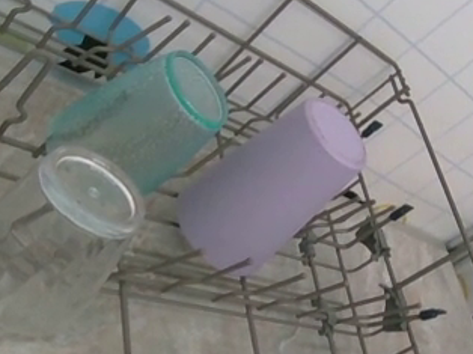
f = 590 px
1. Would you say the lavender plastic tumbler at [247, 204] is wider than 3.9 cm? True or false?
true
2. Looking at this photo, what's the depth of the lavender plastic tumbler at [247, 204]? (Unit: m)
0.407 m
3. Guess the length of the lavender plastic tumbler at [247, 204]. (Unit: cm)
13.9 cm
